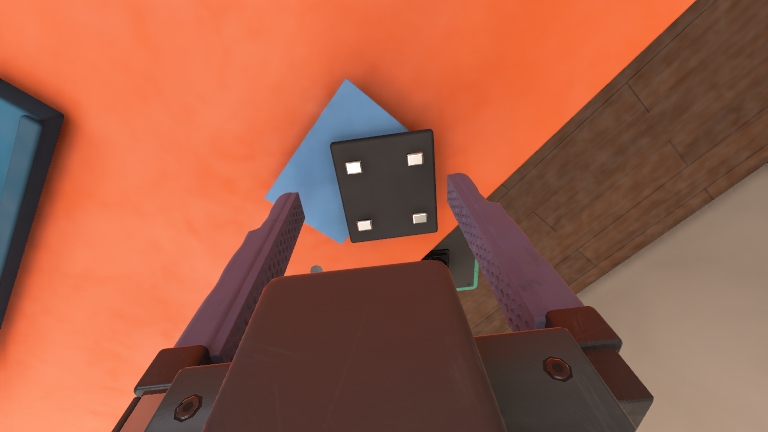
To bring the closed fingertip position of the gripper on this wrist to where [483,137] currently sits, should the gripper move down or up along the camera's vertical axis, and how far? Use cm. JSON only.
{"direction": "up", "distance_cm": 4.2}

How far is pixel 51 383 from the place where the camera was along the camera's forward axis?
31.3 cm

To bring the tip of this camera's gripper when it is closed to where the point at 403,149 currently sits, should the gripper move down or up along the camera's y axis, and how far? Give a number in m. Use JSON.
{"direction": "up", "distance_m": 0.028}

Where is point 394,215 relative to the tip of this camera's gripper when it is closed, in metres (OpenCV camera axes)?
(0.012, 0.010, 0.028)

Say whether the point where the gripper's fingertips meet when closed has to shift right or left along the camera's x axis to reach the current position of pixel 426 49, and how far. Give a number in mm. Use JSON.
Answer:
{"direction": "right", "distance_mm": 30}

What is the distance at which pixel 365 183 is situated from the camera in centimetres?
18.4

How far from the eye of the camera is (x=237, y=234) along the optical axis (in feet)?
0.76

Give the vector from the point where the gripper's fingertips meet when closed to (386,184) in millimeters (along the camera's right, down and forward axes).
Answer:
(7, -9, 17)

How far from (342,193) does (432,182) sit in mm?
56

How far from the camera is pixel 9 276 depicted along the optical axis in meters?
0.23

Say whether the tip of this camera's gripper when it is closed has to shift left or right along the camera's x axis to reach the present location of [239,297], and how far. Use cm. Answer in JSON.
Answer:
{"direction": "left", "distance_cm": 4.0}

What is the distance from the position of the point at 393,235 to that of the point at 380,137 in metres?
0.07

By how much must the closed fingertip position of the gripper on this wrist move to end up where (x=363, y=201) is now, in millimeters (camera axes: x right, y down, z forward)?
(-7, 2, 22)

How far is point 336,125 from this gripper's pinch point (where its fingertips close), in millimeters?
46

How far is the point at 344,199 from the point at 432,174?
5.6 cm

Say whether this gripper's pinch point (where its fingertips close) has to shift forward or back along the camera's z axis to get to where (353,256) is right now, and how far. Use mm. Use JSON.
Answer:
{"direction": "forward", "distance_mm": 79}

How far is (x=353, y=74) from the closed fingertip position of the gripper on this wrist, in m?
0.08

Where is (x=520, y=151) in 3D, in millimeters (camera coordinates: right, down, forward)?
(94, -44, 209)

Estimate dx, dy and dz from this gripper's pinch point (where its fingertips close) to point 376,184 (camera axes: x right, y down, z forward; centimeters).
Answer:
(0.1, -0.9, 1.7)

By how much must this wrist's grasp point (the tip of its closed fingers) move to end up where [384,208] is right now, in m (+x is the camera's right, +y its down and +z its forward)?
(0.006, 0.006, 0.025)
